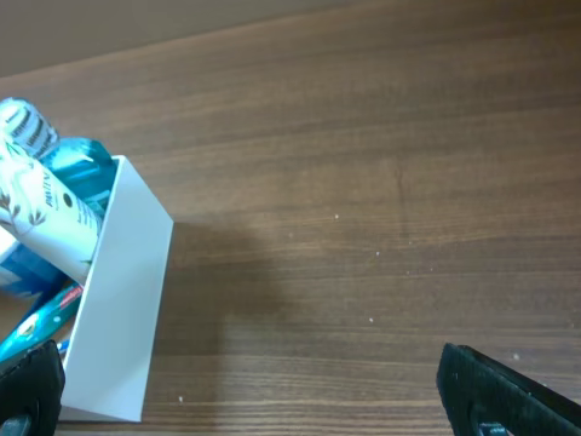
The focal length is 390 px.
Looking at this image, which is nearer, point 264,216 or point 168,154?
point 264,216

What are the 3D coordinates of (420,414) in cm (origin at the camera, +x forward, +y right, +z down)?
(27.1, 8.7, 13.3)

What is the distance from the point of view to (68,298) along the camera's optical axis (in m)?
0.337

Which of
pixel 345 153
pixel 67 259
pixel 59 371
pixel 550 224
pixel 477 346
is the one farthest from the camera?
pixel 345 153

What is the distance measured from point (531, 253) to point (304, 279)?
0.179 metres

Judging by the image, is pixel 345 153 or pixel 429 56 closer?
pixel 345 153

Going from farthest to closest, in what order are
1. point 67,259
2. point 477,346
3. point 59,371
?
1. point 477,346
2. point 67,259
3. point 59,371

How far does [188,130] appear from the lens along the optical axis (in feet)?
1.517

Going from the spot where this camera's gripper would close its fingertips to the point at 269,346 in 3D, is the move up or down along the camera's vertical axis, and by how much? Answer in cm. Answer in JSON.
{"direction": "down", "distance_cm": 6.7}

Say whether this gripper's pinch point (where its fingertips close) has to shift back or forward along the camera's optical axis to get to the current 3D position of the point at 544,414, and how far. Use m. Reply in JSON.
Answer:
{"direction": "back", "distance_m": 0.028}

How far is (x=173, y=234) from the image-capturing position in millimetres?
383

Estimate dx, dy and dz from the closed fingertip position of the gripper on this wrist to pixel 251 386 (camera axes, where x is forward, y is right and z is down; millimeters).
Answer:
(200, -22, 93)

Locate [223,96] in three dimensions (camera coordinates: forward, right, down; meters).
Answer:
(0.486, -0.085, -0.152)

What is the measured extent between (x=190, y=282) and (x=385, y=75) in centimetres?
31.7

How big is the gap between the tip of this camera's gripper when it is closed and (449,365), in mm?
45

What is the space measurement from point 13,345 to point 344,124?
37.8 centimetres

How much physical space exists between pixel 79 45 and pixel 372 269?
1.808ft

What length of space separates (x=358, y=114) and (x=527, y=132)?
0.159 meters

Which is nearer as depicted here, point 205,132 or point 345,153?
point 345,153

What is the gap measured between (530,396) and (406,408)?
23.0cm

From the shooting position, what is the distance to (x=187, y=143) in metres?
0.451

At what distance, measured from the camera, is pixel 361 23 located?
1.706 feet

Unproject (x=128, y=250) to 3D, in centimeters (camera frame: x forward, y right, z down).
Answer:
(29.8, -12.7, 2.5)

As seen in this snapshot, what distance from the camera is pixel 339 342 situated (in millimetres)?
304

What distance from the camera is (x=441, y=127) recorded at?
404mm

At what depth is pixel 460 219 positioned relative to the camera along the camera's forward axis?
0.345 metres

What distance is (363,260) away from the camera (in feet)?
1.108
